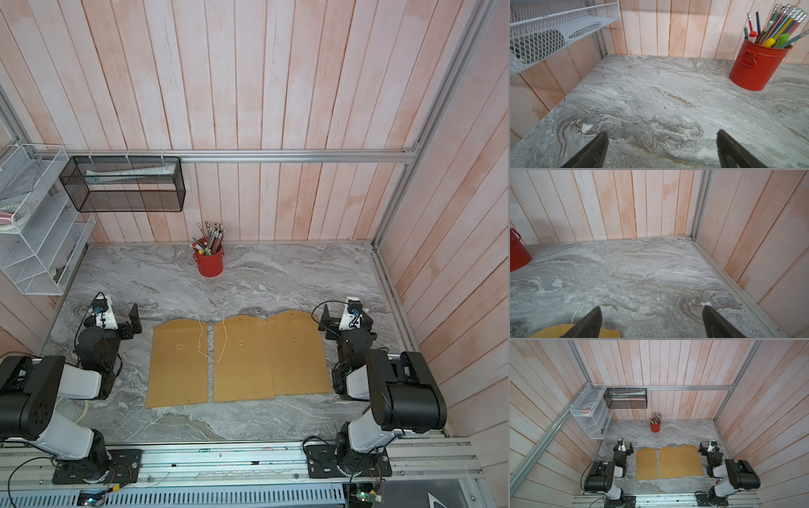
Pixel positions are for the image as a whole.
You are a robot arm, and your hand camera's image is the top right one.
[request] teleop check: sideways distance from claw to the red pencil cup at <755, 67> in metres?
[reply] 0.230 m right
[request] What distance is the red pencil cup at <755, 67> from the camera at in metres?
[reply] 0.273 m
